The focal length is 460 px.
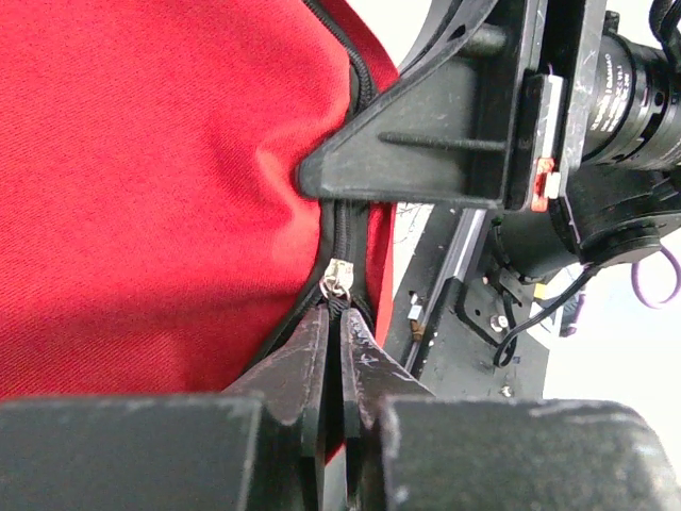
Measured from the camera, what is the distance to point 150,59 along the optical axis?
17.5 centimetres

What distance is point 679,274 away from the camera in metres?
0.504

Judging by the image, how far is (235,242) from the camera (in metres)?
0.177

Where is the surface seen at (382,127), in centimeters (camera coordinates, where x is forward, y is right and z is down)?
(16.9, 1.6, -4.7)

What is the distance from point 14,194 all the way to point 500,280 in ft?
1.114

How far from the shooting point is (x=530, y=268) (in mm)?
390

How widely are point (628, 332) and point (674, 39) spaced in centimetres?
37.6

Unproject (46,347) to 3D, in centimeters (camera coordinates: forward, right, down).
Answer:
(16.2, -10.5, 3.3)

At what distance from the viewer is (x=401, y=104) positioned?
169 mm

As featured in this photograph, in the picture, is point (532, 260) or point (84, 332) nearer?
point (84, 332)

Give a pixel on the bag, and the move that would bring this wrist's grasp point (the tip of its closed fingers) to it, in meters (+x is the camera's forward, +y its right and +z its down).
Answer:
[102, 181], offset (0.022, -0.087, -0.048)

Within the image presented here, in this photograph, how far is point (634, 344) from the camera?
1.586 feet

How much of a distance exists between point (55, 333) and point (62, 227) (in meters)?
0.038

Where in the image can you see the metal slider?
(339, 279)

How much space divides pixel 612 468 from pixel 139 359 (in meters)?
0.177

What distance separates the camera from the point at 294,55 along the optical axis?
0.563ft

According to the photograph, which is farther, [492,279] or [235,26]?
[492,279]

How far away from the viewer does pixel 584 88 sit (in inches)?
6.55
